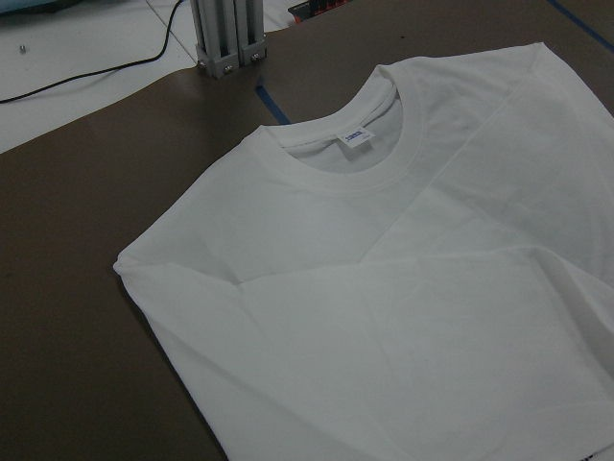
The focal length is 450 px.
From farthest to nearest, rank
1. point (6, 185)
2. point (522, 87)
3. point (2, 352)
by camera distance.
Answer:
1. point (522, 87)
2. point (6, 185)
3. point (2, 352)

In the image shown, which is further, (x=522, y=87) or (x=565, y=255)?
(x=522, y=87)

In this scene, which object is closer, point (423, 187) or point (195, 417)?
point (195, 417)

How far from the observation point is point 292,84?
46.6 cm

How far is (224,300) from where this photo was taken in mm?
359

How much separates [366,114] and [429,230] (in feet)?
0.45

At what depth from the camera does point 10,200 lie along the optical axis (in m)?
0.38

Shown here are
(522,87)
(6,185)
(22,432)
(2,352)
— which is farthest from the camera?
(522,87)

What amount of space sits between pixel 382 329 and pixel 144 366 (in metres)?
0.18

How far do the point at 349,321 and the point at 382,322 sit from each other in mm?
27

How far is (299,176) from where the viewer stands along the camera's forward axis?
0.42 m

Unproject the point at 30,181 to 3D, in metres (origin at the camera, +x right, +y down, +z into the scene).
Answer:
(-0.245, -0.045, 0.394)

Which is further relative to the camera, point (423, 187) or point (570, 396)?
point (423, 187)

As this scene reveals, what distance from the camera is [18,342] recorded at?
1.095ft

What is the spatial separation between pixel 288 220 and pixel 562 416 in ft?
0.87

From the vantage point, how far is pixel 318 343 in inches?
13.71

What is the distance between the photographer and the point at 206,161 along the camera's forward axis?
0.42m

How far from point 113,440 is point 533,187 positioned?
41.8cm

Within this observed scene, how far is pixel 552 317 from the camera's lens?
1.219ft

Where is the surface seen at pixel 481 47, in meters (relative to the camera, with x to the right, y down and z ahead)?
(0.199, -0.213, 0.512)

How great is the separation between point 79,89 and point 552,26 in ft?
1.96

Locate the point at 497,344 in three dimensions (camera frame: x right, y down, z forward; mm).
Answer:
(152, 89, 358)

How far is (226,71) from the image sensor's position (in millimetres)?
452
